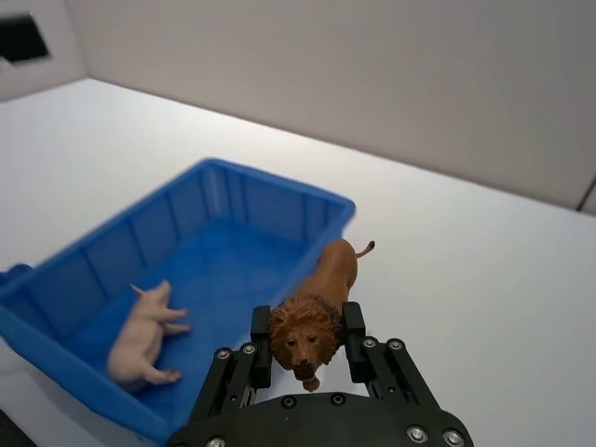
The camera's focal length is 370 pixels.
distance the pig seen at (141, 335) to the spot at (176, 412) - 60 millimeters
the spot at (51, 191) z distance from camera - 480 millimeters
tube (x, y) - no tube visible
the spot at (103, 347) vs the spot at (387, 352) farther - the spot at (103, 347)
